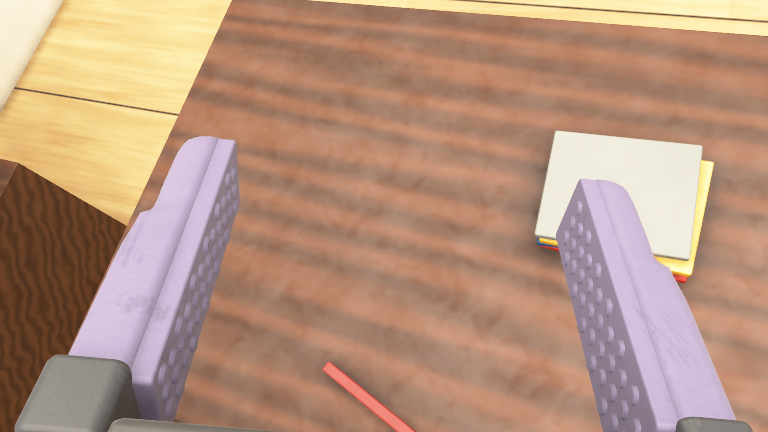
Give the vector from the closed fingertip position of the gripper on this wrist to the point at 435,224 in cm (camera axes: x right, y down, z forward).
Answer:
(4.8, 1.4, 50.0)

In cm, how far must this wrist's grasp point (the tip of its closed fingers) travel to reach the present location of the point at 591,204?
3.7

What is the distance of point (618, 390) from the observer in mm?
99

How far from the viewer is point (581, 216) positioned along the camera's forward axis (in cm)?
12.3

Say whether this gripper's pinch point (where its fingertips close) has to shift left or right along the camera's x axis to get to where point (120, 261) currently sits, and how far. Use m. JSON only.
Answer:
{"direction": "left", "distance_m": 0.045}

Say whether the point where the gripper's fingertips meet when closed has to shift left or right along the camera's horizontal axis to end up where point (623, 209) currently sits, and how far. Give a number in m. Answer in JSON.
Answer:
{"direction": "right", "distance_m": 0.041}

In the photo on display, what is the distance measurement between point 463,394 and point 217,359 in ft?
0.834

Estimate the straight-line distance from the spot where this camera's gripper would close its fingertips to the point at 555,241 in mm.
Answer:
463

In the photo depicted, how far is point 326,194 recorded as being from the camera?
0.677m

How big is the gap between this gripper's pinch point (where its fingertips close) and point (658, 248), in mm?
465

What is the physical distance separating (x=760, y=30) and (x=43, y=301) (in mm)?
1799

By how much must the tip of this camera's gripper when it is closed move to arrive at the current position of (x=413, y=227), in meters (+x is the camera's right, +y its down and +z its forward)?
(0.026, 0.017, 0.505)

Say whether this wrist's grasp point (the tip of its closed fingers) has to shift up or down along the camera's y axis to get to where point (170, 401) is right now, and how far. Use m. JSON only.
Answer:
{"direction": "down", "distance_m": 0.033}

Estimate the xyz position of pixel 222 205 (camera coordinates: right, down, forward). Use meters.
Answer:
(-0.030, -0.002, 0.114)

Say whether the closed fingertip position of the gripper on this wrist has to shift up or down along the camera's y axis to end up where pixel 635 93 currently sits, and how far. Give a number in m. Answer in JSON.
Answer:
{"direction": "up", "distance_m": 0.118}

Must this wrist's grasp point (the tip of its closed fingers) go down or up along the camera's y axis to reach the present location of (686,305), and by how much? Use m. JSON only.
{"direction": "down", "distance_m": 0.020}

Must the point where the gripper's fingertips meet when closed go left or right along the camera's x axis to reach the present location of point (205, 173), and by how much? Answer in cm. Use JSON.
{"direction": "left", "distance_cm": 3.7}

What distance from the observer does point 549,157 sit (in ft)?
2.052

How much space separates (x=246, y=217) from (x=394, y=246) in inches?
6.97

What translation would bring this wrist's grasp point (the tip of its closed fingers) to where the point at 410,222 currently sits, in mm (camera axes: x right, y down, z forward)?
(23, 12, 508)
